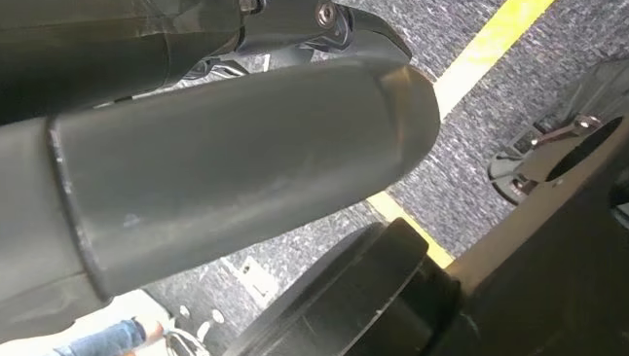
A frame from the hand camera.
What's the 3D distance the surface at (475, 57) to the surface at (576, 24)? It's about 12.2 cm.
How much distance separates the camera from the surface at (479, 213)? 68.3 cm from the camera.
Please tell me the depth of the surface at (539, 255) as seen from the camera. Roughly 15.6 cm.
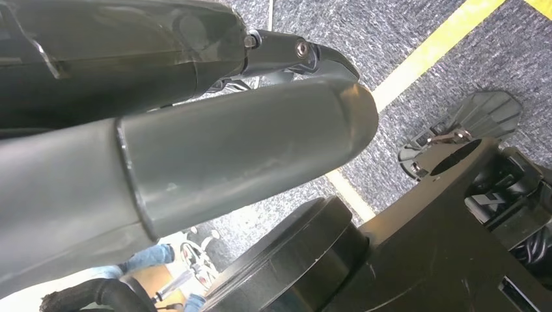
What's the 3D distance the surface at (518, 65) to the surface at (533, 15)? It's about 7.5 cm.
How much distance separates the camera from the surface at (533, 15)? 43.2 cm from the camera.
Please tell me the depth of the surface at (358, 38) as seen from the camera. Roughly 61.1 cm.
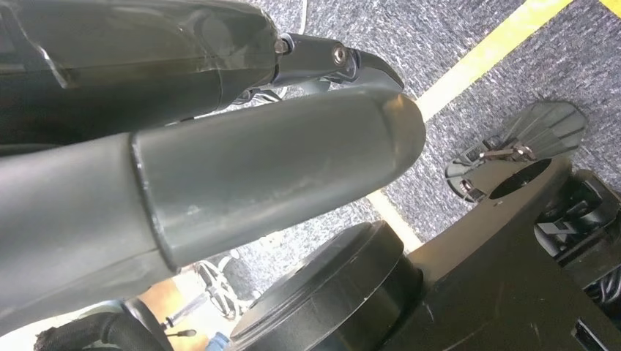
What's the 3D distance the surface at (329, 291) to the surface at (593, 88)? It's about 54.7 cm.
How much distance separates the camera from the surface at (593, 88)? 46.1 cm from the camera.
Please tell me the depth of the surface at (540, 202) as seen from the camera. Roughly 18.1 cm.
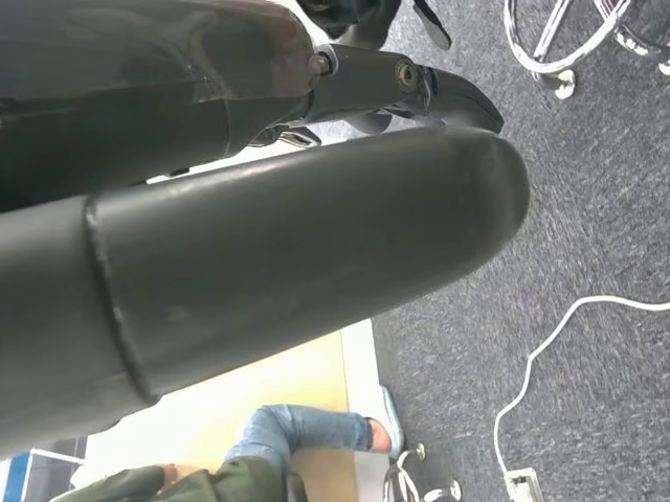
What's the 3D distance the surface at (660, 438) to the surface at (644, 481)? It's about 6.9 cm.
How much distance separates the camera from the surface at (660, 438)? 57.8 cm from the camera.
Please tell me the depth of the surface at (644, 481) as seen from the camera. Roughly 59.4 cm.
